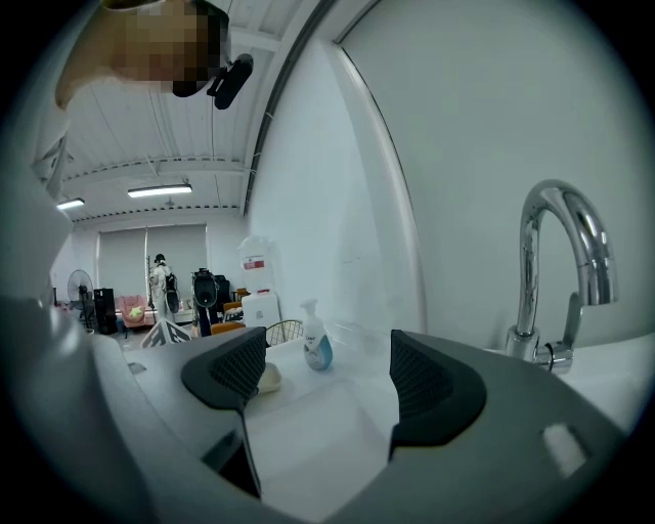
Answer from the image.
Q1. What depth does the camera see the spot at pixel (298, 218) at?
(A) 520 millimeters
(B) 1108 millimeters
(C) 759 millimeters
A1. C

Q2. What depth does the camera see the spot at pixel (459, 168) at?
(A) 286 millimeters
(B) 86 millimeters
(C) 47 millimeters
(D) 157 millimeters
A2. A

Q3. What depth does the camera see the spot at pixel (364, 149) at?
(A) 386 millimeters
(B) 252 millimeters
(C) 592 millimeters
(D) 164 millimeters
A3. A

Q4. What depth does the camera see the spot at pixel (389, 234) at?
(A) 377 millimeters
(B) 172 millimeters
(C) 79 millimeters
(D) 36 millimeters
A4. A

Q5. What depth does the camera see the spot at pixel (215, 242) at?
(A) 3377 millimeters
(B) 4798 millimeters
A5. A

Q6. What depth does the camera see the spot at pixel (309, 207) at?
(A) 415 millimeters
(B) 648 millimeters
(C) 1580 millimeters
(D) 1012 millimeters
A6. B

